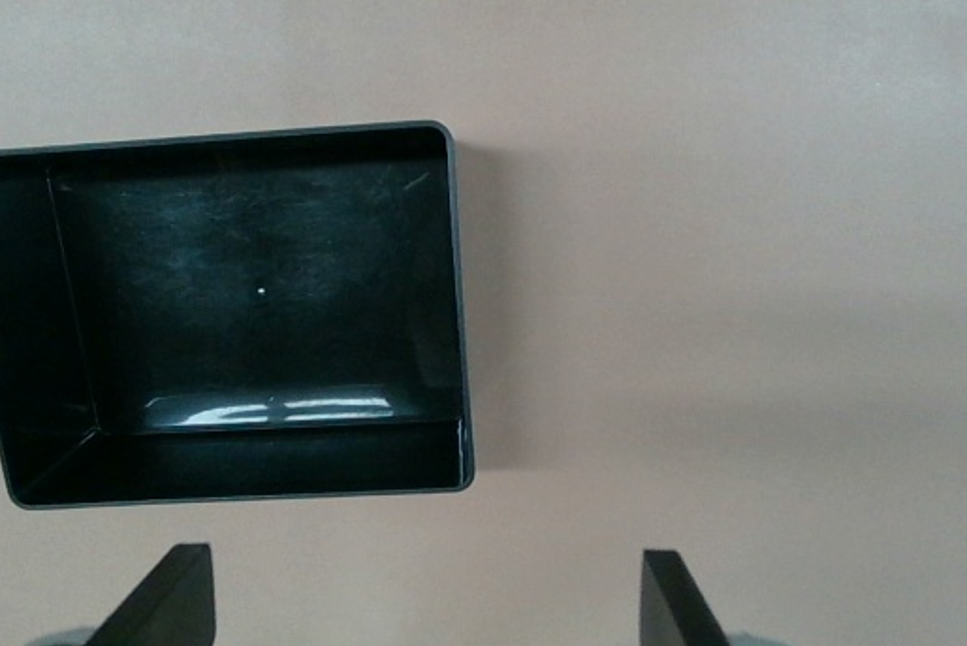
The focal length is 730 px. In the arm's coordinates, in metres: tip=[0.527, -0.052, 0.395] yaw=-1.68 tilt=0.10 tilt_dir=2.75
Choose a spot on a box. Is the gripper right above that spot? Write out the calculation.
Box: at (211, 317)
Going straight down, the gripper lands at: (477, 271)
Offset right in the picture ≈ -0.201 m
Offset up in the picture ≈ -0.030 m
Picture right, in the arm's axes = (cos(yaw), sin(yaw)) = (cos(-1.68), sin(-1.68)) = (-0.109, -0.994)
Picture up, in the arm's axes = (-sin(yaw), cos(yaw)) = (0.994, -0.109)
Move = offset right × picture right + offset up × picture up = -0.201 × (-0.109, -0.994) + (-0.030) × (0.994, -0.109) = (-0.008, 0.203) m
Target = tip + move = (0.527, -0.052) + (-0.008, 0.203) = (0.519, 0.151) m
Distance to move = √((-0.008)² + 0.203²) = 0.203 m
Lined up (within 0.02 m)? 0.203 ≥ 0.02, so no
